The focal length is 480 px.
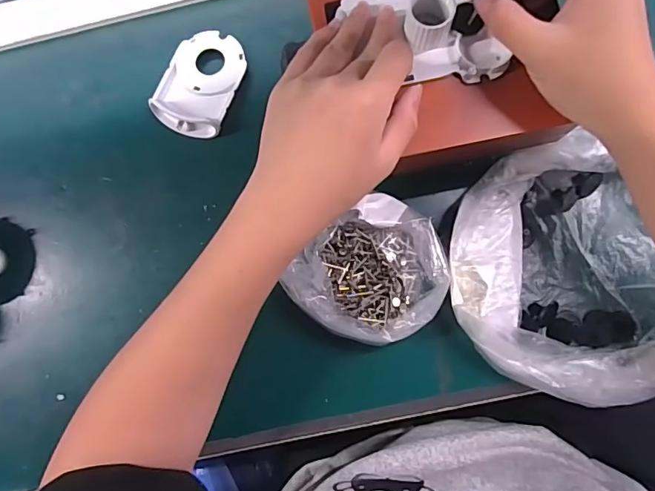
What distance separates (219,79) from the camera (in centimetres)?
36.5

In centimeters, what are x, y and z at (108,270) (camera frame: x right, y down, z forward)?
(-16.9, 1.9, 36.4)

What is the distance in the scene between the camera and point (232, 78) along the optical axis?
0.36m

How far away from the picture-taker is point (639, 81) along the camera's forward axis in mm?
240

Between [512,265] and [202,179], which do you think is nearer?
[512,265]

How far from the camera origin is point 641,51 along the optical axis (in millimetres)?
240

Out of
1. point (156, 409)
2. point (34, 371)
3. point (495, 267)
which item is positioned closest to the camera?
point (156, 409)

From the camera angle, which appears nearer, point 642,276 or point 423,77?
point 423,77

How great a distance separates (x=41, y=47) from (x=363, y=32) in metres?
0.28

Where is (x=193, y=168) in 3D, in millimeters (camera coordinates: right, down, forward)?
(-105, -60, 365)

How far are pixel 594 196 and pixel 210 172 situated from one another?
28.4cm

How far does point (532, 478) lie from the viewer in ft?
1.05

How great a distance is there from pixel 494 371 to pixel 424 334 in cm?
5.3

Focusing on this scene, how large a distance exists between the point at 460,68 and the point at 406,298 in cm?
15.2

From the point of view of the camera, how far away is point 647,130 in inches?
9.69

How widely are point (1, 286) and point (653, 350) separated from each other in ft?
1.57

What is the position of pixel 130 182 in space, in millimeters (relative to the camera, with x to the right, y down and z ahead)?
(-155, -50, 368)

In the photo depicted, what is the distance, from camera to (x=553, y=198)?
34.9 centimetres

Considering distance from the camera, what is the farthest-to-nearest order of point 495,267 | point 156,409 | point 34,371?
point 34,371
point 495,267
point 156,409

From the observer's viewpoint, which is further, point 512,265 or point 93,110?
point 93,110

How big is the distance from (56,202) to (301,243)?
0.757 ft

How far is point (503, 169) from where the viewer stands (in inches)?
12.71

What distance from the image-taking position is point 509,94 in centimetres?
28.9
